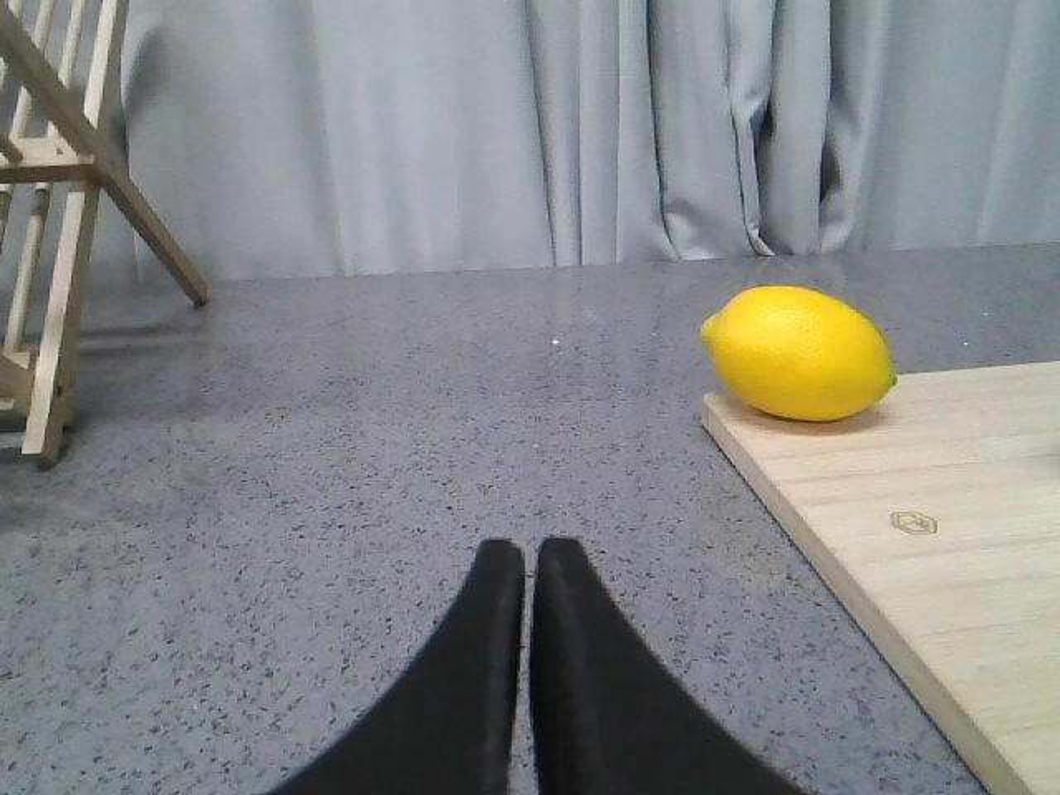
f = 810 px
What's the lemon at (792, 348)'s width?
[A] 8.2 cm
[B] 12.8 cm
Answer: [A] 8.2 cm
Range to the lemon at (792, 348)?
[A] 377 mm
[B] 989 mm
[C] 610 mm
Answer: [A] 377 mm
